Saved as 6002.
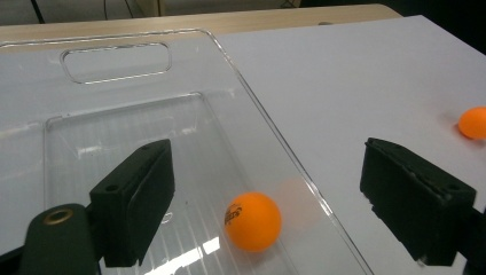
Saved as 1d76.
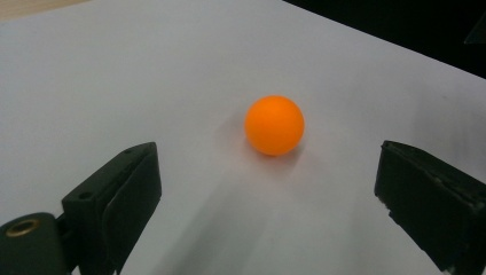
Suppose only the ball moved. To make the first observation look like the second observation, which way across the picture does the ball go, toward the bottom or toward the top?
toward the top
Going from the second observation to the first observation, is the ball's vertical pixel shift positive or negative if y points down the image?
positive
